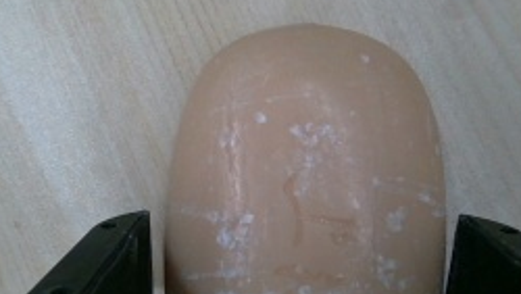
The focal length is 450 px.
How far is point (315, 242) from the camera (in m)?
0.073
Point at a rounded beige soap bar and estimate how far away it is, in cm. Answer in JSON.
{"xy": [303, 249], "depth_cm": 7.3}
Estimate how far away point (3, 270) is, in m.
0.112
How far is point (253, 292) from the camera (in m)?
0.073
